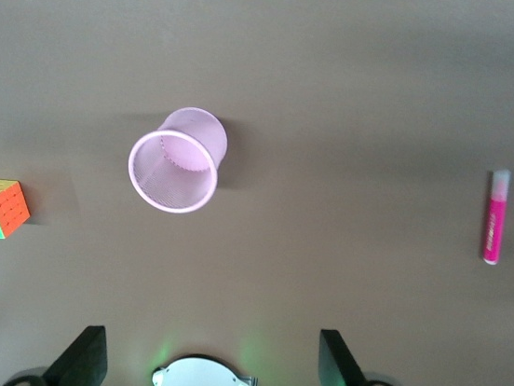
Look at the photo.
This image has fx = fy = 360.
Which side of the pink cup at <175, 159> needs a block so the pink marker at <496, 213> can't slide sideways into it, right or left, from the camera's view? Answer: right
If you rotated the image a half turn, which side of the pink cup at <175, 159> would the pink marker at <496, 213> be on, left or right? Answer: left
